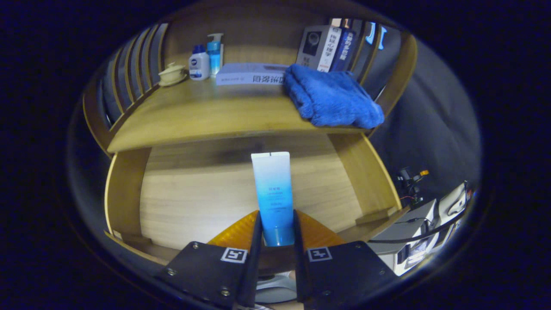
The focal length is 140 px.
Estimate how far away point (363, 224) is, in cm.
20.8
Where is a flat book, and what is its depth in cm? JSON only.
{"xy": [252, 74], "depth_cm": 25.1}
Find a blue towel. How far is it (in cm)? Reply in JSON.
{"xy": [331, 97], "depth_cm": 17.2}
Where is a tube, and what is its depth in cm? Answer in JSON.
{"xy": [273, 189], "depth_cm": 13.1}
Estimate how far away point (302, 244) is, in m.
0.08
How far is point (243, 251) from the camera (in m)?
0.07
